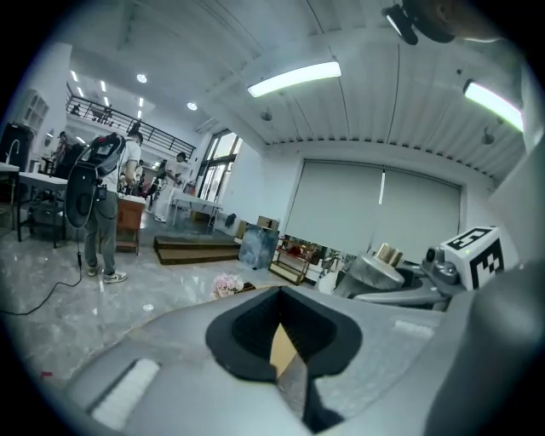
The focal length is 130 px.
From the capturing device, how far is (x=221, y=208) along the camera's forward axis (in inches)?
122.61

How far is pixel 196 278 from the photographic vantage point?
1361 mm

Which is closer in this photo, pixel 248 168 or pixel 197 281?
pixel 197 281

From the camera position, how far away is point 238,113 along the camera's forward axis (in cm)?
203.9

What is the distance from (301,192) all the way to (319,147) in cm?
98.1

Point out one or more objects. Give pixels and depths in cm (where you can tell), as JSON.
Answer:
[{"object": "railing", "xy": [111, 115]}, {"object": "wide roller blind", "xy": [375, 209], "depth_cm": 191.3}]

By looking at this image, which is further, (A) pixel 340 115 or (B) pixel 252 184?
(B) pixel 252 184

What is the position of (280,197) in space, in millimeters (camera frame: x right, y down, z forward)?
(112, -467, 2693)

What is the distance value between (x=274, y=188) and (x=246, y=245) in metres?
1.369

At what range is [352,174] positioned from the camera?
2.176m

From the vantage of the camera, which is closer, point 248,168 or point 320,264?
point 320,264

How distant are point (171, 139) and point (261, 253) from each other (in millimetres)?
7227

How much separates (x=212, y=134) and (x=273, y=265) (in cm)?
696.8

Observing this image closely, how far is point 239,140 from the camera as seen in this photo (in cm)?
426.8

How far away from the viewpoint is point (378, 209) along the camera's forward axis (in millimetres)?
1884

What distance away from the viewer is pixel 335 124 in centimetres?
174.0

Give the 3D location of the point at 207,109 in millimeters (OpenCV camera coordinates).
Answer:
(-1207, -1970, 1704)

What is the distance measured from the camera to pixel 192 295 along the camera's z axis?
1.060m
